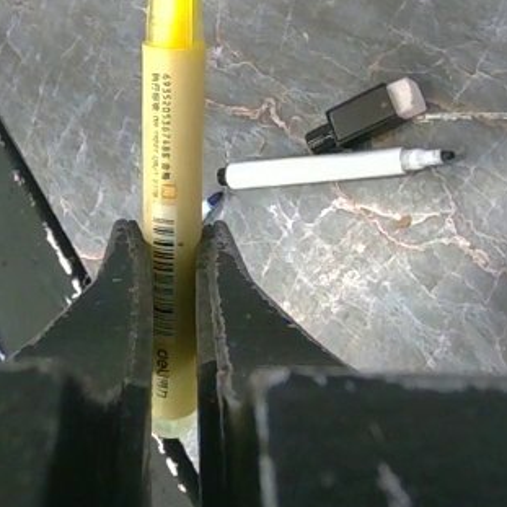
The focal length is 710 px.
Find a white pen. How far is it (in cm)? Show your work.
Pixel: (313, 170)
Edges: (219, 178), (453, 157)
Size in the image = √((453 - 219)² + (178 - 157)²) = 235 px
Actual size ≈ 8.4 cm
Distance = focal length × actual size / size in the image = 710 × 8.4 / 235 = 25.4 cm
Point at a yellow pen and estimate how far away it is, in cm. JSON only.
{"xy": [173, 48], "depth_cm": 11.3}
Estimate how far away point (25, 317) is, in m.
0.326
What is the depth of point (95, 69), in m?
0.325
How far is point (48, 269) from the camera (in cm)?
32.3
